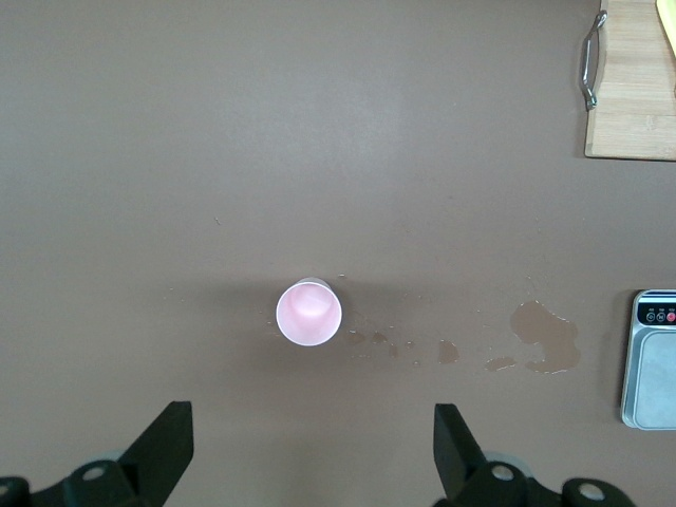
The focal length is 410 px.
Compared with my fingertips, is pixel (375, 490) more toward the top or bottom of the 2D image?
Pixel (375, 490) is nearer the bottom of the 2D image than the fingertips.
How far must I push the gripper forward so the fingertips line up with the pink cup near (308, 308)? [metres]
0.387 m more.
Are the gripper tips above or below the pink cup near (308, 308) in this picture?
The gripper tips appear below the pink cup near (308, 308) in the picture.
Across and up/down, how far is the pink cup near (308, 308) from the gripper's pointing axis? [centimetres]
Go 3.4 cm left and 4.0 cm down.
